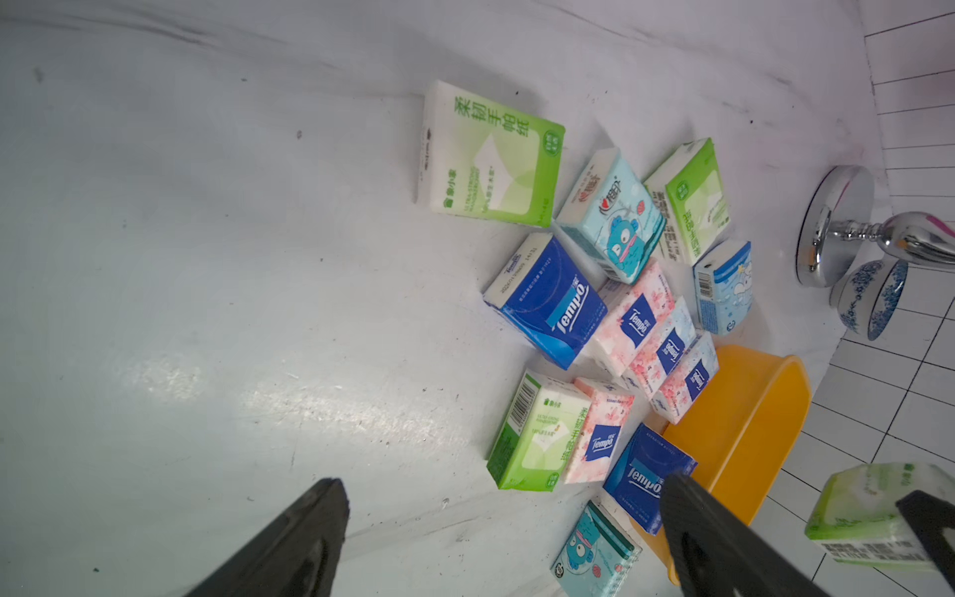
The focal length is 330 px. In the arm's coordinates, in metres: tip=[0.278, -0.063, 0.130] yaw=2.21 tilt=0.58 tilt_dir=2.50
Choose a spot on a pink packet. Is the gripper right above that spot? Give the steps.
Pink packet: pixel (641, 303)
Where the gripper would land: (382, 339)
Offset right in the image ≈ 0.177 m
Offset up in the image ≈ -0.002 m
Image right, in the arm's axes = (cos(yaw), sin(yaw)) = (cos(2.21), sin(2.21)) = (-0.597, 0.803)
Image up, in the arm's axes = (-sin(yaw), cos(yaw)) = (-0.803, -0.597)
Move = offset right × image right + offset up × image up = 0.177 × (-0.597, 0.803) + (-0.002) × (-0.803, -0.597) = (-0.104, 0.143) m
Goal = tip + move = (0.278, -0.063) + (-0.104, 0.143) = (0.174, 0.080) m
Distance to move = √((-0.104)² + 0.143²) = 0.177 m
Lined up (within 0.02 m)? 0.177 ≥ 0.02, so no
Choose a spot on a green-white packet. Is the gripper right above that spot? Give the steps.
Green-white packet: pixel (857, 525)
Where the gripper would land: (382, 339)
Offset right in the image ≈ 0.231 m
Offset up in the image ≈ -0.110 m
Image right, in the arm's axes = (cos(yaw), sin(yaw)) = (cos(2.21), sin(2.21)) = (-0.597, 0.803)
Image up, in the arm's axes = (-sin(yaw), cos(yaw)) = (-0.803, -0.597)
Move = offset right × image right + offset up × image up = 0.231 × (-0.597, 0.803) + (-0.110) × (-0.803, -0.597) = (-0.050, 0.251) m
Goal = tip + move = (0.278, -0.063) + (-0.050, 0.251) = (0.228, 0.188) m
Distance to move = √((-0.050)² + 0.251²) = 0.256 m
Lined up (within 0.02 m)? 0.256 ≥ 0.02, so no
